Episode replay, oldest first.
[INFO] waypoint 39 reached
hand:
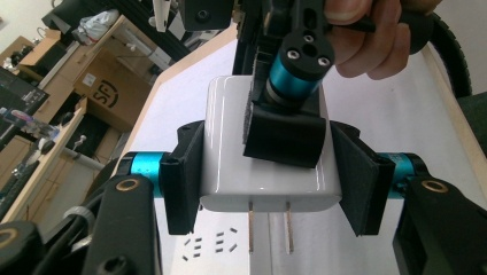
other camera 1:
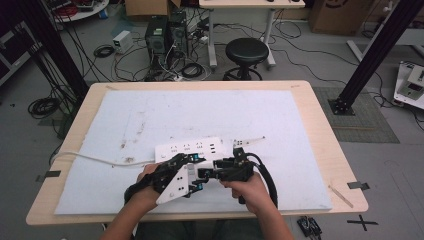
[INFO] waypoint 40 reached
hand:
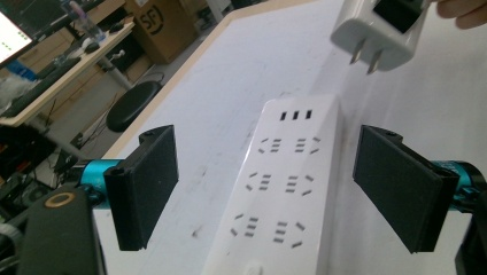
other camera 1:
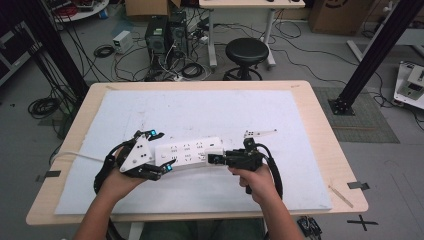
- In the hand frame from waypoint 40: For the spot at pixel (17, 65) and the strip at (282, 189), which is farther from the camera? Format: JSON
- {"estimate": "spot at pixel (17, 65)"}
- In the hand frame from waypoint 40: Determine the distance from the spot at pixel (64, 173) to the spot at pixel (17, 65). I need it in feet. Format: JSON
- {"estimate_ft": 2.5}
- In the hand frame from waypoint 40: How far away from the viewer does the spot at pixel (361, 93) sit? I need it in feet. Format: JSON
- {"estimate_ft": 0.9}
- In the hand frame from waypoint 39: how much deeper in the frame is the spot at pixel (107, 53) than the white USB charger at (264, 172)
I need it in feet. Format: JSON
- {"estimate_ft": 7.4}
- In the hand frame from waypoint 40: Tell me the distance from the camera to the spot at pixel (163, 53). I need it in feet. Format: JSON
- {"estimate_ft": 7.8}
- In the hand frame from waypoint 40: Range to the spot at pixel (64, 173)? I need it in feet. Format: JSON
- {"estimate_ft": 5.7}
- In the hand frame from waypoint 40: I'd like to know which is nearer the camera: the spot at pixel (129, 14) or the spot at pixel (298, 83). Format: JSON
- {"estimate": "spot at pixel (298, 83)"}
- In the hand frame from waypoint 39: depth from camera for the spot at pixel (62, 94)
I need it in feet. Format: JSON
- {"estimate_ft": 6.8}
